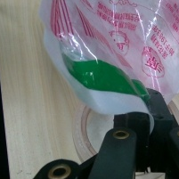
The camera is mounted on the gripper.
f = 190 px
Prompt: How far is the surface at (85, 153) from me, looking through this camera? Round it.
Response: 0.12 m

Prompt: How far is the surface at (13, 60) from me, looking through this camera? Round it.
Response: 0.30 m

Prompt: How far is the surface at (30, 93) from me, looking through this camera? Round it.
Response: 0.26 m

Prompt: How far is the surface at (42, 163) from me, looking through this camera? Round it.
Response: 0.21 m

